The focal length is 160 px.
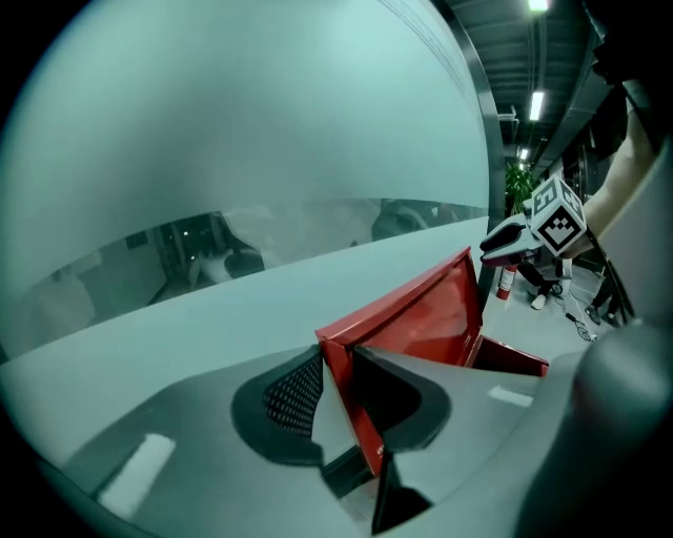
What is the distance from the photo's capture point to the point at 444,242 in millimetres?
227

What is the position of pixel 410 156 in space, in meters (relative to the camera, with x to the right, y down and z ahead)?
(0.075, -0.112, 0.132)

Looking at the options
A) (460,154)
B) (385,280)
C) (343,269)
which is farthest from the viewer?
(460,154)

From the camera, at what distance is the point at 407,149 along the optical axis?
127 mm

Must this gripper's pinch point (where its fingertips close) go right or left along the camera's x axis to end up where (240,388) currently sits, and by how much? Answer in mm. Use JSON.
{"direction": "left", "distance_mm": 50}

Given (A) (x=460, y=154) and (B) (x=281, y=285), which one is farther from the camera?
(A) (x=460, y=154)

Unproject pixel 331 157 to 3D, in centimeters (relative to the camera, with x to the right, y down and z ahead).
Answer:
(-0.3, -7.3, 9.3)

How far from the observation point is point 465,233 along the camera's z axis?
321 mm

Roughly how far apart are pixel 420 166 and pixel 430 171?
0.031 metres

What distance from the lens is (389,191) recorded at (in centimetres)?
12.3

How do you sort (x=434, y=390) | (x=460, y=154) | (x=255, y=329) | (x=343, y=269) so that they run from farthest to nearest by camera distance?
(x=460, y=154) > (x=343, y=269) > (x=255, y=329) > (x=434, y=390)

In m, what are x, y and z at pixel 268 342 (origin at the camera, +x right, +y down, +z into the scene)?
(-0.041, 0.046, 0.087)

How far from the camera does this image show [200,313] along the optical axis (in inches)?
2.44

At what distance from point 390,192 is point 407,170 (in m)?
0.039

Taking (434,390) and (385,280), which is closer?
(434,390)

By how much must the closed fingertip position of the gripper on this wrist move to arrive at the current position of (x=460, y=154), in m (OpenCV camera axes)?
(0.247, -0.285, 0.126)

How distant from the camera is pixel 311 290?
98 millimetres

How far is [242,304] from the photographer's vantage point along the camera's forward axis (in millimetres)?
74

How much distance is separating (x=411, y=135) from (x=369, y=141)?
0.241 feet

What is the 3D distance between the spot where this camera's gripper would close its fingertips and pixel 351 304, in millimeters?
27

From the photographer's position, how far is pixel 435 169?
0.559 feet

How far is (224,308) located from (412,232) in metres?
0.174

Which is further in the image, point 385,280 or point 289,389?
point 385,280

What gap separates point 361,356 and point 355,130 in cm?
15.6

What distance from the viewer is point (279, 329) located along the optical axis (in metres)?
0.090

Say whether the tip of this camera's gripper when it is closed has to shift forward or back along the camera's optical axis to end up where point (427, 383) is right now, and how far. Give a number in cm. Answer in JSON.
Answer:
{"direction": "back", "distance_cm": 5.4}

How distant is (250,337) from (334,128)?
0.143 m
